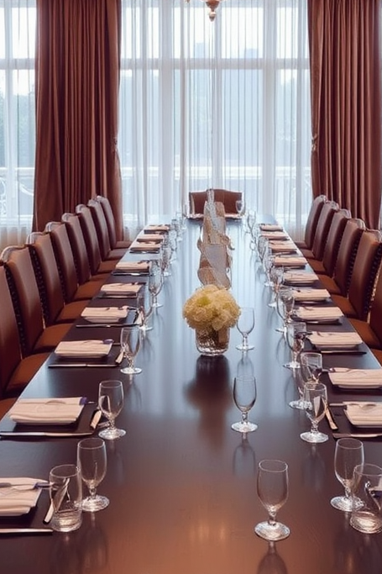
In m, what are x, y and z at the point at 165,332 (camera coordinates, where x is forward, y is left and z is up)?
(2.79, 0.09, -0.16)

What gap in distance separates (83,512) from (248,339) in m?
1.29

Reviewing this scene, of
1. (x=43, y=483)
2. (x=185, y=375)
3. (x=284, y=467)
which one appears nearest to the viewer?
(x=284, y=467)

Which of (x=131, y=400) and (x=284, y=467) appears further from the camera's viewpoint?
(x=131, y=400)

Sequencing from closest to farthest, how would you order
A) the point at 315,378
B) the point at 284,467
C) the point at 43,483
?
1. the point at 284,467
2. the point at 43,483
3. the point at 315,378

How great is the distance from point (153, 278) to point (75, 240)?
1.67 m

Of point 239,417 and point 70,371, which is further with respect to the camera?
point 70,371

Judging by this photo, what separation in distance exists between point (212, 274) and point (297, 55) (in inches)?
220

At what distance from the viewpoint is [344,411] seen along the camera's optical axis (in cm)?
202

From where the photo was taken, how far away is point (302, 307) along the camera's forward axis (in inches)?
123

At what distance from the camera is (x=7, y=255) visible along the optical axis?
3259 millimetres

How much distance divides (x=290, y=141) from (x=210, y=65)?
121 cm

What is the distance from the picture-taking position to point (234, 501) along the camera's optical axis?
1.55m

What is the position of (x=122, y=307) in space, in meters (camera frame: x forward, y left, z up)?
(3.13, 0.29, -0.08)

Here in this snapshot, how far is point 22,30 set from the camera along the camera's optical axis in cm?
774

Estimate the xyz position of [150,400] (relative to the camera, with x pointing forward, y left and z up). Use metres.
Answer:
(2.12, 0.11, -0.32)

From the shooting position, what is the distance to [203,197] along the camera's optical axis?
261 inches

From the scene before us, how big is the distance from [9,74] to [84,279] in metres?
3.95

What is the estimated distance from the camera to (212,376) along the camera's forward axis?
2.31m

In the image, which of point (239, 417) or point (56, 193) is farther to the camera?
point (56, 193)

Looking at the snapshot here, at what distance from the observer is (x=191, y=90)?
7.83 metres

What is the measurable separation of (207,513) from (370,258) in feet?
8.39

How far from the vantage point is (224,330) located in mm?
2440
